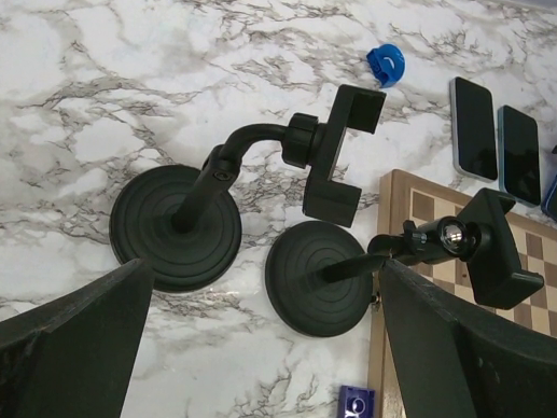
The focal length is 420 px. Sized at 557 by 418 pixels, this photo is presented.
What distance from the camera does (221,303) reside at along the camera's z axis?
0.366m

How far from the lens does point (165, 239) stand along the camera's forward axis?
1.146 ft

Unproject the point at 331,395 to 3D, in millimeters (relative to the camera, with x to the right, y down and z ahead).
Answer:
(48, 171, 380)

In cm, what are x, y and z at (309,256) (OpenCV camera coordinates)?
(2.9, 4.5, 39.5)

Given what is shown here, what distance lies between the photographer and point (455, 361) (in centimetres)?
8.5

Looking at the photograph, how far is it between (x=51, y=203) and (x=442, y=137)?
0.456 metres

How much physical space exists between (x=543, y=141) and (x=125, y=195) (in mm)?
612

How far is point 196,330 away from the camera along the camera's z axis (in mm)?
352

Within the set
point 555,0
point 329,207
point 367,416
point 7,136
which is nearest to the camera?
point 329,207

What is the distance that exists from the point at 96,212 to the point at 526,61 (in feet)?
2.281

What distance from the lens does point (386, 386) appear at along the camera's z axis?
1.250 ft

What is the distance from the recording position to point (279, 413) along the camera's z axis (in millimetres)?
357

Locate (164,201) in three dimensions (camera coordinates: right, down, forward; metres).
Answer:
(-0.096, -0.006, 0.357)

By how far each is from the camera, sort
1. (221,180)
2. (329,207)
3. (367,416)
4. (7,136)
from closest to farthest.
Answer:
(329,207) → (221,180) → (7,136) → (367,416)

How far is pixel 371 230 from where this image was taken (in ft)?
1.494

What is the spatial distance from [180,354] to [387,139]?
1.100 ft

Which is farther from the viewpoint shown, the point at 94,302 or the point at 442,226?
the point at 442,226

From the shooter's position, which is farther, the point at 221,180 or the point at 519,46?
the point at 519,46

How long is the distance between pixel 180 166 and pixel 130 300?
0.258 m

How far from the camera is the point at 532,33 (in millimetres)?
722

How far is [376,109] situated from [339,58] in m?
0.325

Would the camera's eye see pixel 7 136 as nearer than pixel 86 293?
No

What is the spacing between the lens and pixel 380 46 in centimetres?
51.6
